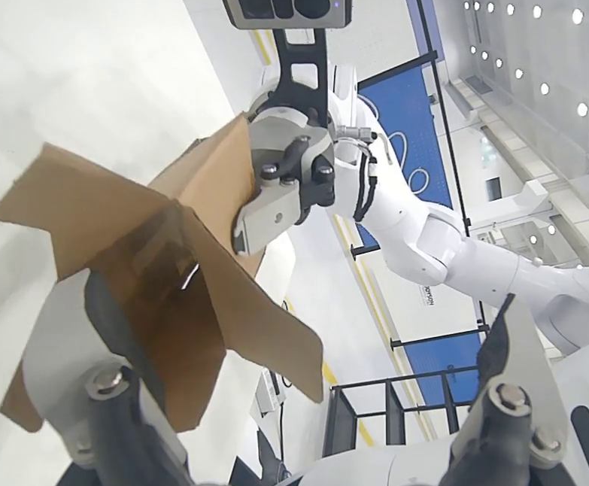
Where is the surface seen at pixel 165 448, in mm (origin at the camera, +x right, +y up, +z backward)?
(-27, -43, -73)

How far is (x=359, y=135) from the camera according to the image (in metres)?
0.30

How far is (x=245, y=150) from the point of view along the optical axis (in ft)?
0.60

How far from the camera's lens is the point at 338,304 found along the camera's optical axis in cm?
281.0

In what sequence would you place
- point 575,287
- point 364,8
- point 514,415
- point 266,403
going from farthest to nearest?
point 364,8 → point 266,403 → point 575,287 → point 514,415

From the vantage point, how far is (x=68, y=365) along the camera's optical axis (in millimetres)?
78

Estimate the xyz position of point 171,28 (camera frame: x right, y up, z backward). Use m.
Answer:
(-0.181, 0.316, -0.563)

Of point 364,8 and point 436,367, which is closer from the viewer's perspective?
point 364,8

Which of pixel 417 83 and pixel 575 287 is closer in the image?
pixel 575 287

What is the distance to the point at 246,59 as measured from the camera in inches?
99.46

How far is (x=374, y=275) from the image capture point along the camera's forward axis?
12.029 ft

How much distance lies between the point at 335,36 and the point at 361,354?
97.75 inches

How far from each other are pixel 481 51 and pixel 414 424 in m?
6.04

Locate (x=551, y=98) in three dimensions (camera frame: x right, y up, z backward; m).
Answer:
(3.729, 2.129, -5.087)

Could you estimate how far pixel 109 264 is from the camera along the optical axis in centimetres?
12.2

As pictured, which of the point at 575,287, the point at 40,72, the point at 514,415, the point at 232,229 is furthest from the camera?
the point at 575,287

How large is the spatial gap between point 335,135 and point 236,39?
8.269 ft

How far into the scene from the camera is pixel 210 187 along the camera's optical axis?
0.14m

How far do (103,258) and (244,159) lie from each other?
0.09 metres

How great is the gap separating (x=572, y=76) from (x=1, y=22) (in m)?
6.11

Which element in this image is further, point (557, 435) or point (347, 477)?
point (347, 477)

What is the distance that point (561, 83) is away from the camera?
4.81 metres

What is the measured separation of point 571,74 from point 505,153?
134.6cm
